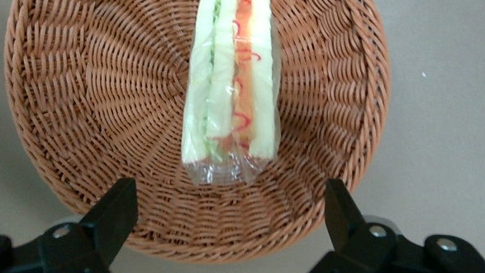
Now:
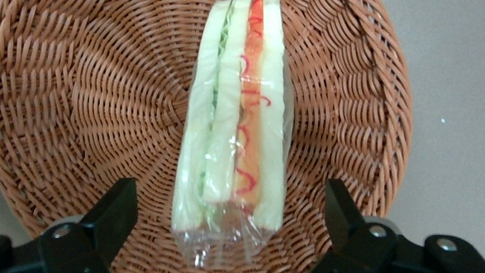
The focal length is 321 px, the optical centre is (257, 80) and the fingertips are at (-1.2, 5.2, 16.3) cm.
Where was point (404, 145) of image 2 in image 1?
[384, 93]
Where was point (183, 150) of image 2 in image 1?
[187, 99]
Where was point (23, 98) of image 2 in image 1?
[43, 79]
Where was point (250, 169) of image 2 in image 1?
[244, 110]
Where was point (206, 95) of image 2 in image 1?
[205, 54]
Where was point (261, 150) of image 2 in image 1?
[253, 95]
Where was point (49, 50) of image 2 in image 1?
[63, 34]
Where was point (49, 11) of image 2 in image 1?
out of view
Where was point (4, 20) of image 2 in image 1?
[22, 7]
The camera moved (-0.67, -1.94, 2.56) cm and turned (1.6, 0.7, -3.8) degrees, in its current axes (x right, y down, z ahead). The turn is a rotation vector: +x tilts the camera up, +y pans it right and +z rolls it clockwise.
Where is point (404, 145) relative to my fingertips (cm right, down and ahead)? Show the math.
In image 1: (384, 93)
Lens distortion: small
Corrected for the turn = (384, 93) rotated by (-1.6, -0.7, 3.8) degrees = (378, 110)
Disparity in y = 110 − 145 = -35 px
Pixels from centre = 110 − 80 = 30 px
Depth = (focal length × move down − pixels from centre × move ahead) ÷ disparity = (321 × (-1.94) − 30 × 2.56) ÷ (-35) = (-622.74 − 76.8) ÷ (-35) = -699.54 ÷ (-35) = 20.0 cm
Right of the camera = (x − centre x) × depth ÷ focal length = (404 − 257) × 20.0 ÷ 321 = 9.2 cm
Down from the camera = (y − centre y) × depth ÷ focal length = (145 − 80) × 20.0 ÷ 321 = 4.0 cm
Offset = (right, down, depth) − fingertips = (9.2, 4.0, 20.0) − (-1.2, 5.2, 16.3) = (10.4, -1.2, 3.7) cm
Is that point where the fingertips would close? no
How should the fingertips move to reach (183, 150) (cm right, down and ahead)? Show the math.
In image 1: (187, 99)
Lens distortion: small
Corrected for the turn = (187, 99) rotated by (-1.6, -0.7, 3.8) degrees = (181, 103)
Disparity in y = 103 − 150 = -47 px
Pixels from centre = 103 − 80 = 23 px
Depth = (focal length × move down − pixels from centre × move ahead) ÷ disparity = (321 × (-1.94) − 23 × 2.56) ÷ (-47) = (-622.74 − 58.88) ÷ (-47) = -681.62 ÷ (-47) = 14.5 cm
Right of the camera = (x − centre x) × depth ÷ focal length = (183 − 257) × 14.5 ÷ 321 = -3.3 cm
Down from the camera = (y − centre y) × depth ÷ focal length = (150 − 80) × 14.5 ÷ 321 = 3.2 cm
Offset = (right, down, depth) − fingertips = (-3.3, 3.2, 14.5) − (-1.2, 5.2, 16.3) = (-2.1, -2.0, -1.8) cm
Is that point where the fingertips would close? no
